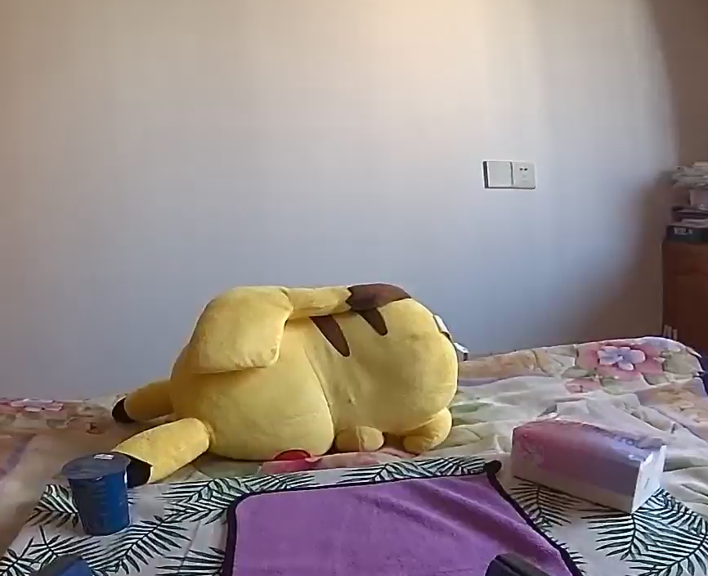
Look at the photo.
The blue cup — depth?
0.50 metres
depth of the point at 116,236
1.67 metres
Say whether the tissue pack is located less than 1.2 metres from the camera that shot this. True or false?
true
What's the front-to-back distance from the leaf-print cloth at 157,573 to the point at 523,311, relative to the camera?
1.41 metres
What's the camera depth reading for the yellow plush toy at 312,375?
0.75 metres
